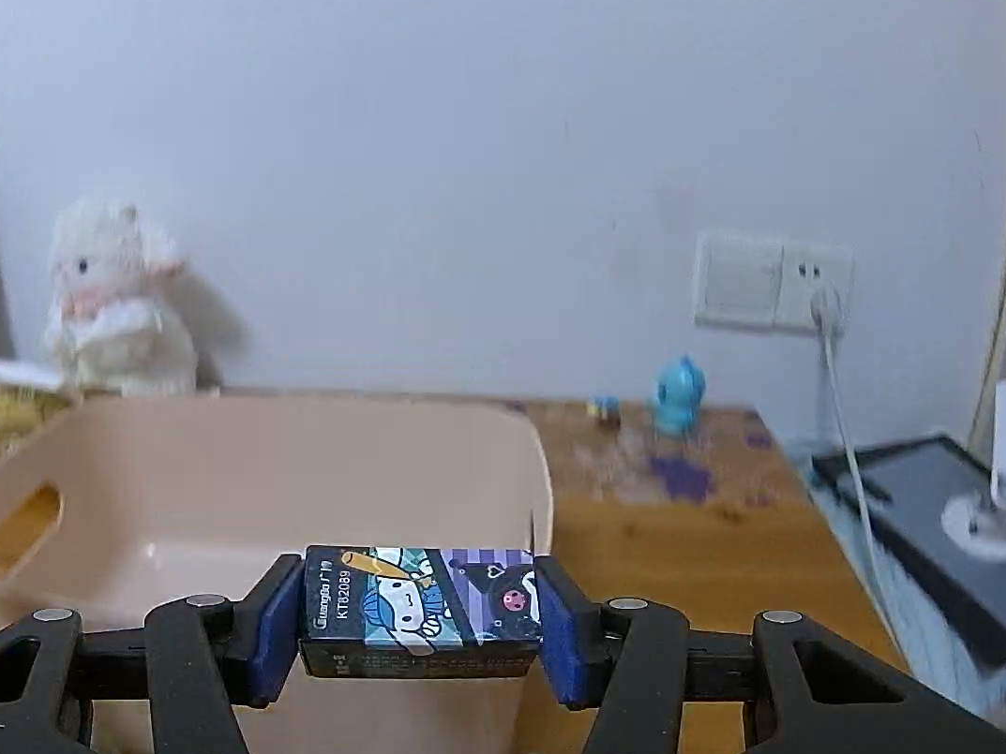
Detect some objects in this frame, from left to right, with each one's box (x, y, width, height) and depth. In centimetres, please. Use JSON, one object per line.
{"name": "white plush toy", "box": [44, 200, 153, 194], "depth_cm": 59.8}
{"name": "blue figurine", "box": [649, 356, 57, 80], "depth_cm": 61.1}
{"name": "white light switch", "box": [695, 234, 88, 95], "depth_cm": 63.3}
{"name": "white wall socket", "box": [773, 243, 81, 90], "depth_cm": 61.7}

